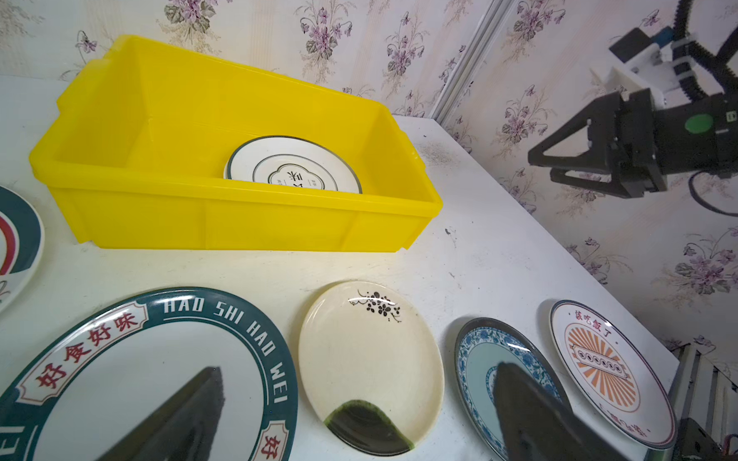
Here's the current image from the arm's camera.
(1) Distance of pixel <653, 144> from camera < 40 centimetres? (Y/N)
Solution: Y
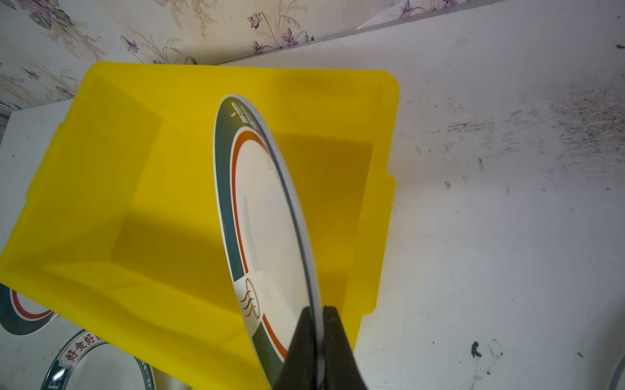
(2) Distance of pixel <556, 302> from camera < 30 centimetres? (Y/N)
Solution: Y
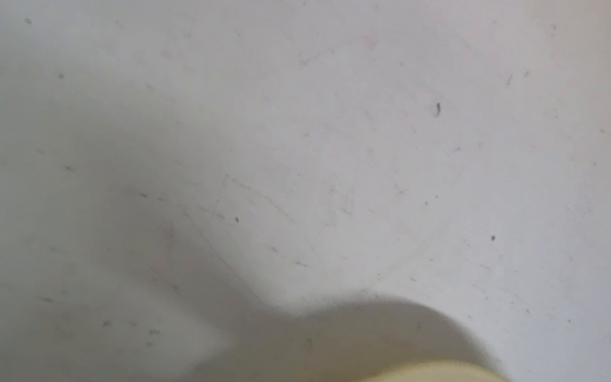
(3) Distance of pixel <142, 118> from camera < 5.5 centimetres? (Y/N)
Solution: N
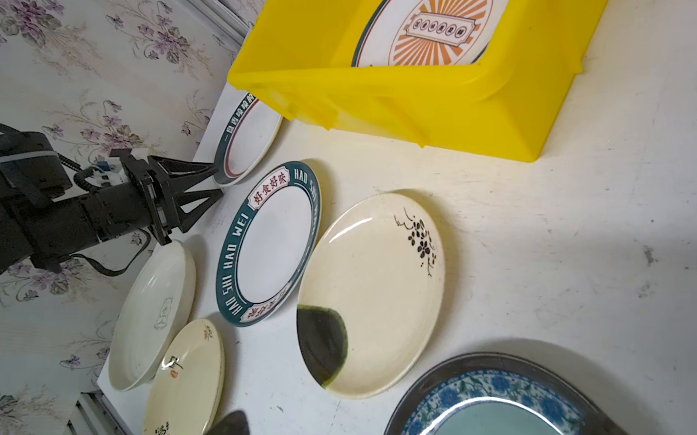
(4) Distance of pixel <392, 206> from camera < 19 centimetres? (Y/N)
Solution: N
